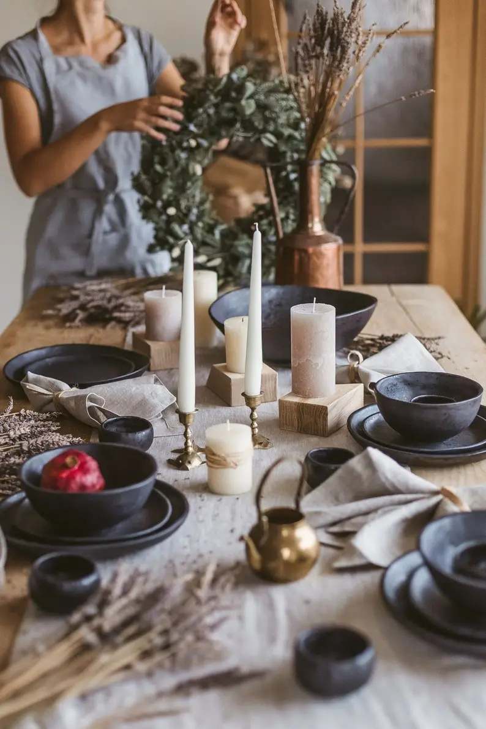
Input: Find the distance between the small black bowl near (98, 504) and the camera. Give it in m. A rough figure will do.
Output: approx. 1.56 meters
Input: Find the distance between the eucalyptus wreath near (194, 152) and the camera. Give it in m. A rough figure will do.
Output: approx. 2.73 meters
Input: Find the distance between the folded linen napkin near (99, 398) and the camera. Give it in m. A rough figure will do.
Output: approx. 1.96 meters
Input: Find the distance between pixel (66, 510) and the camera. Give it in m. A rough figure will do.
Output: approx. 1.57 meters
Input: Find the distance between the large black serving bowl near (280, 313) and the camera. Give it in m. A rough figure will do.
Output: approx. 2.35 meters
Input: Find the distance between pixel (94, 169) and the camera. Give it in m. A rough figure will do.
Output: approx. 3.09 meters
